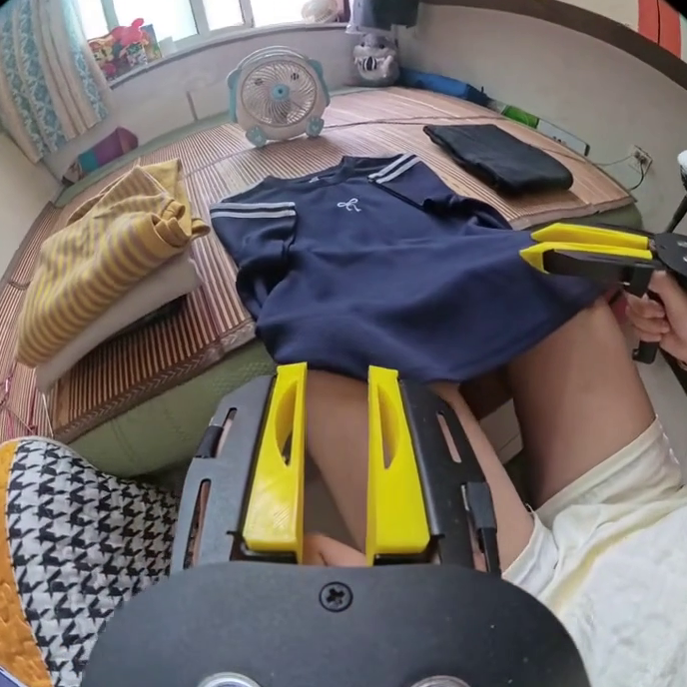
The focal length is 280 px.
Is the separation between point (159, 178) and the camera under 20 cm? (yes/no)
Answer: No
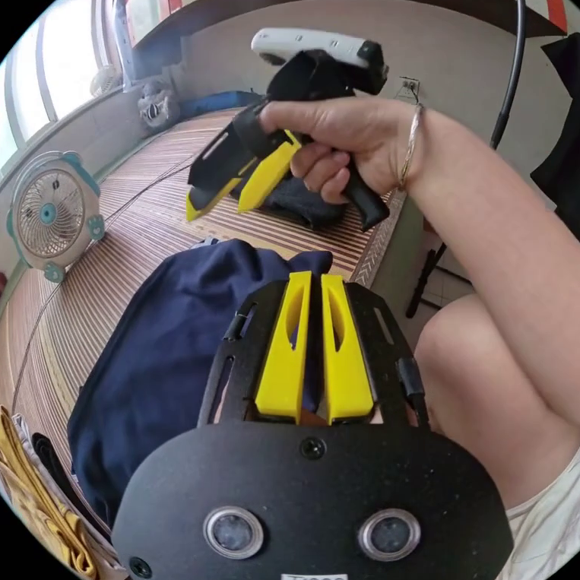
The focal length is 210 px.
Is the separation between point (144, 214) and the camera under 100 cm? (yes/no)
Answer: Yes
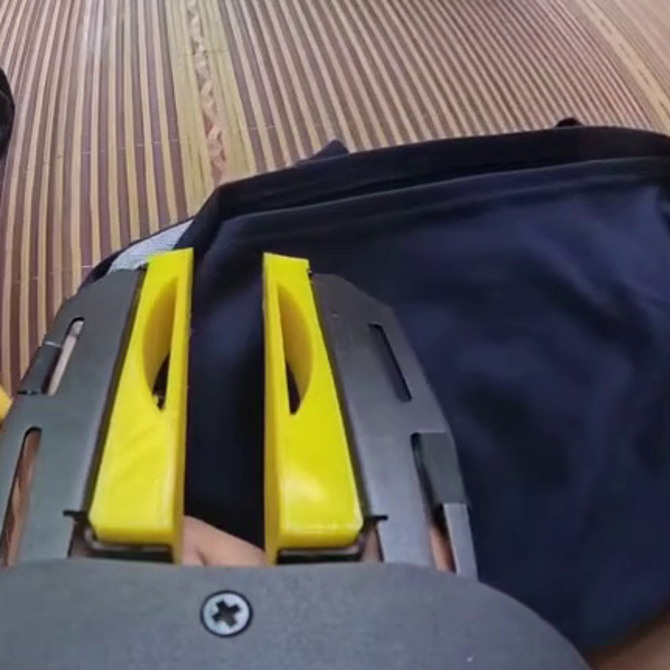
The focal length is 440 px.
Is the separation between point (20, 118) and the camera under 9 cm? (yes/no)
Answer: No
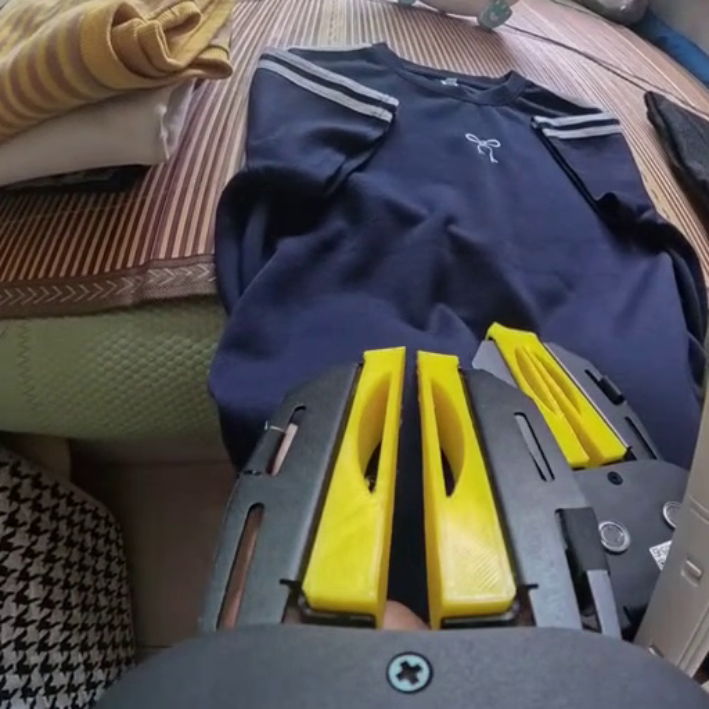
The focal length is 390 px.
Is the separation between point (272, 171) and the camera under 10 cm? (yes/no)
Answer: No
